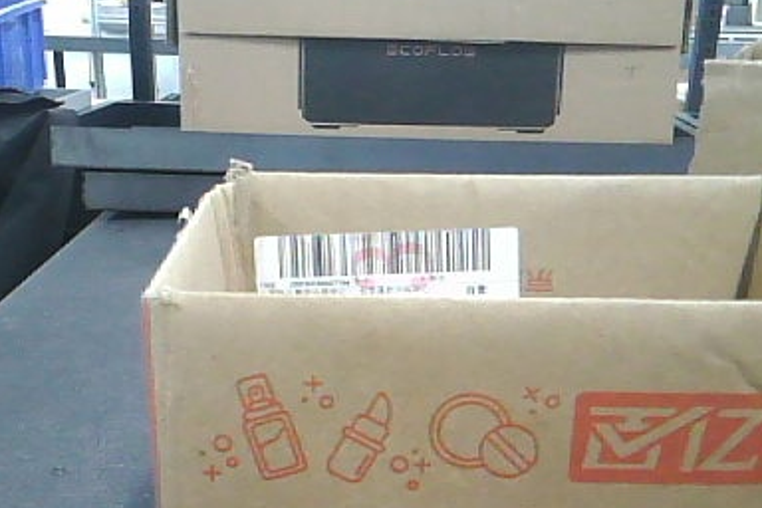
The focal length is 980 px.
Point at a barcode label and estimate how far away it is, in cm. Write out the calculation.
Position in the image: (447, 262)
Endpoints: (256, 261), (518, 261)
Size in the image = 518 - 256 = 262 px
Actual size ~ 9.8 cm
Distance = focal length * actual size / size in the image = 980 * 9.8 / 262 = 36.7 cm
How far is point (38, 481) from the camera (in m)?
0.456
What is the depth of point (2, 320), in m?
0.677
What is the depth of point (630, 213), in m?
0.373
